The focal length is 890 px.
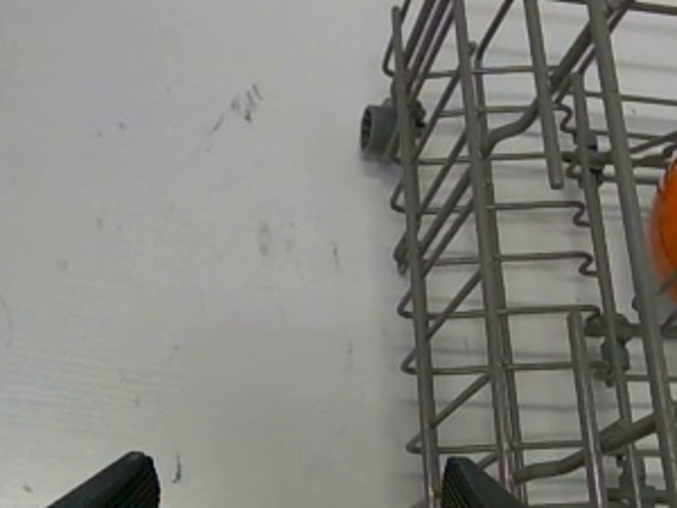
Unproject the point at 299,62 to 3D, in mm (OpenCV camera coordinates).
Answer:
(-23, -112, 540)

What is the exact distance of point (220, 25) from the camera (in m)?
0.54

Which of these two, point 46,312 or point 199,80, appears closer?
point 46,312

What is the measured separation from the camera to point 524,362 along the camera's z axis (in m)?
0.47

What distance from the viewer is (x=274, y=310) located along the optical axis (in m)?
0.46

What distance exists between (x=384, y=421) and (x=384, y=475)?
0.03 m

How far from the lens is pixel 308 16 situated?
0.56 metres

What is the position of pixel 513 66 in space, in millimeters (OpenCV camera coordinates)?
(103, -109, 539)

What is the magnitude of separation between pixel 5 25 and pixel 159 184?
130 mm

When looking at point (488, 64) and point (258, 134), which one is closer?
point (258, 134)

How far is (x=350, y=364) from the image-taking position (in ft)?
1.50

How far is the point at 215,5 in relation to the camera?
0.55 metres

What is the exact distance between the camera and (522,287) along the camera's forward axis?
19.18 inches

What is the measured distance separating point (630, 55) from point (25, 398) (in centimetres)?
42.7

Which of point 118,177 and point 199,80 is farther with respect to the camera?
point 199,80

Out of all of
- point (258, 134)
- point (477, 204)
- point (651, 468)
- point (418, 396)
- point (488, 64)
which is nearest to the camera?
point (477, 204)

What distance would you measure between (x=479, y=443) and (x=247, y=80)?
0.809ft

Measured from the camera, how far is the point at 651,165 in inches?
20.85

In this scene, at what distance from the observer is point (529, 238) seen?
503 millimetres

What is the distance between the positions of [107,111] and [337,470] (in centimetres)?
23.5

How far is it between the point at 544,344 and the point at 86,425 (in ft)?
0.79

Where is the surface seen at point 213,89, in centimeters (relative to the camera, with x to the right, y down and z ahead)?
(-7.2, -9.3, 52.0)

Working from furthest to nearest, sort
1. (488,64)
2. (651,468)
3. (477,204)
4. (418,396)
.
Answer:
1. (488,64)
2. (651,468)
3. (418,396)
4. (477,204)
